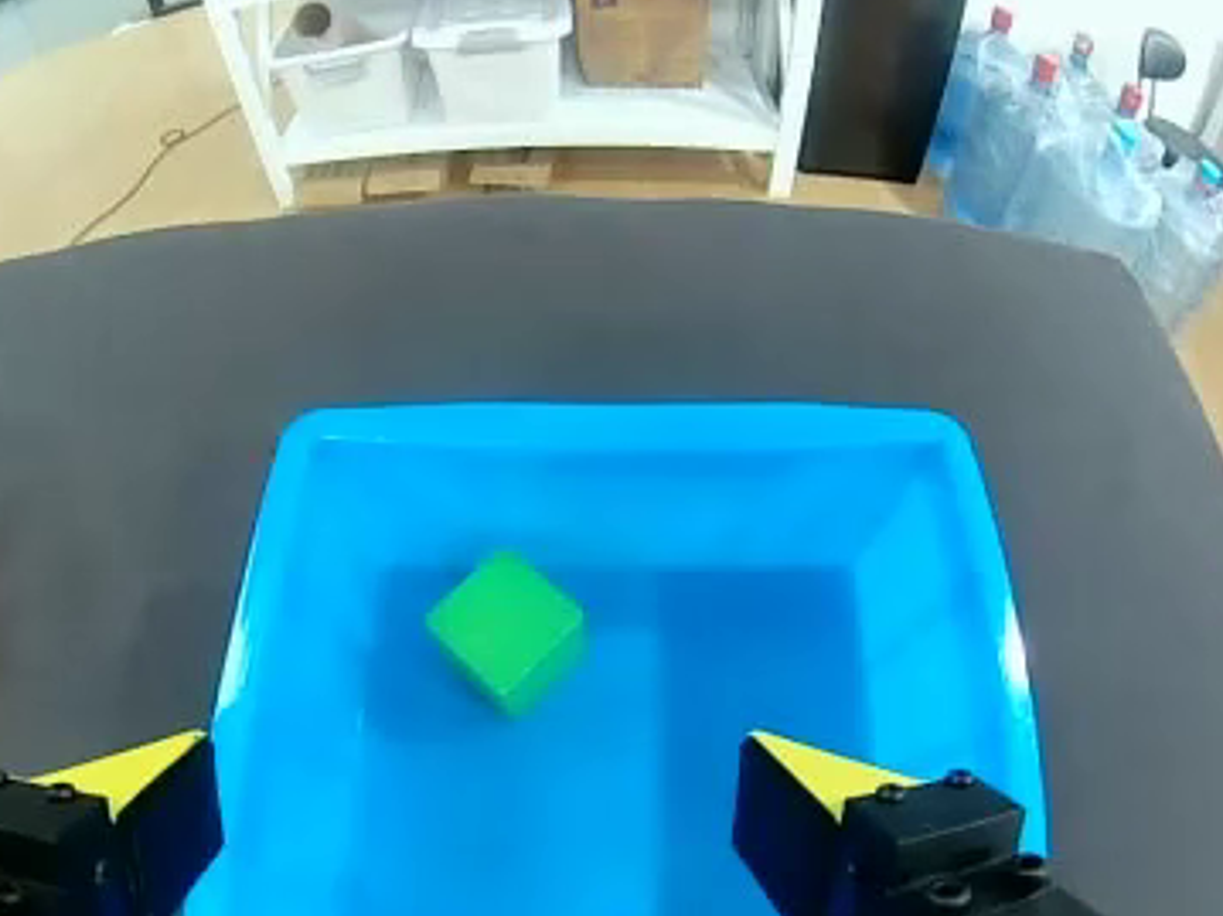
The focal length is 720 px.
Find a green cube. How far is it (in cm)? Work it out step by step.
Position in the image: (505, 631)
Edge pixels: (464, 678), (558, 584)
Apparent size = sqrt((558 - 464)^2 + (678 - 584)^2) = 133 px
Physical size ≈ 3.4 cm
Depth = focal length * physical size / apparent size = 720 * 3.4 / 133 = 18.4 cm
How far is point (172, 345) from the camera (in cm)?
29.2
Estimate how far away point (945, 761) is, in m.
0.14
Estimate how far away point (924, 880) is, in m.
0.07
